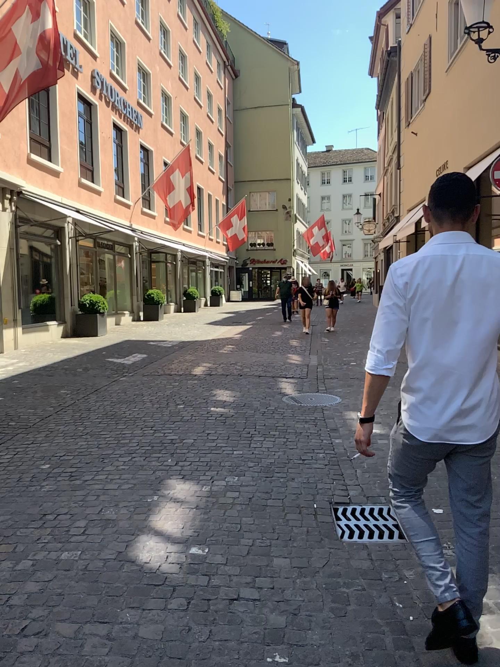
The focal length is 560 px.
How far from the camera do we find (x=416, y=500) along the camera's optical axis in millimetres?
2078

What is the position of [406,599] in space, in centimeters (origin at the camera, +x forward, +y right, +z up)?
(244, 68, -117)

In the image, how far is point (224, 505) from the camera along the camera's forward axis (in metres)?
3.46

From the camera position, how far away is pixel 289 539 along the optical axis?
3.01 meters

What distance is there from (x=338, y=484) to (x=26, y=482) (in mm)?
2195

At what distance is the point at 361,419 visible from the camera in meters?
2.10

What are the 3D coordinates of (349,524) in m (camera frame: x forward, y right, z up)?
(3.24, 0.57, -1.12)

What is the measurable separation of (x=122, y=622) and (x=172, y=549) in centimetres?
64

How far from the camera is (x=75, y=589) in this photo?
2504mm

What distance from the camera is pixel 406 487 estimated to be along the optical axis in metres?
2.07

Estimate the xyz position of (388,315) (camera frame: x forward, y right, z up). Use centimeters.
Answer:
(194, 48, 6)

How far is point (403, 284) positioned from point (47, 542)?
7.68 feet

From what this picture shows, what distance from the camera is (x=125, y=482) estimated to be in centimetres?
387

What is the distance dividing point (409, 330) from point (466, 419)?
14.0 inches

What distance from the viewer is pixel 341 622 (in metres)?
2.27

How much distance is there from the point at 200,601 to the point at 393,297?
5.05ft

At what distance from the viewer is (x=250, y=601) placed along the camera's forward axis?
240 cm
